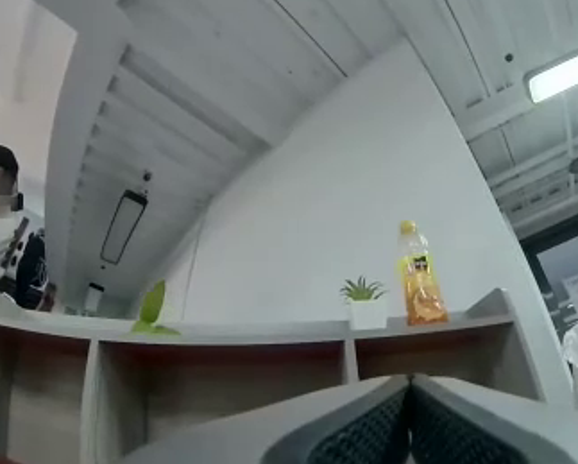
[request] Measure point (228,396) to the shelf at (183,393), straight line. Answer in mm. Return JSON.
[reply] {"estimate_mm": 69}
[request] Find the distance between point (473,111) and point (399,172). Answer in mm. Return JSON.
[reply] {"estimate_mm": 1230}
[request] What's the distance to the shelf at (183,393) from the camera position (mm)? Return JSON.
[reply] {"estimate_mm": 387}
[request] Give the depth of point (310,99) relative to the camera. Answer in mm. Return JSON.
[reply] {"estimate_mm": 1674}
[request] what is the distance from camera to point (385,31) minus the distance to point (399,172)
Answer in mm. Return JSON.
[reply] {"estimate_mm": 464}
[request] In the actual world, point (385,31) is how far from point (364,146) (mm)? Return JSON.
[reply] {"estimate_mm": 836}
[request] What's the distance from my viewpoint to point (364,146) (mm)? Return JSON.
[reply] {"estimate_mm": 1022}
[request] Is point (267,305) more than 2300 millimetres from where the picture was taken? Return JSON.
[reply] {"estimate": false}
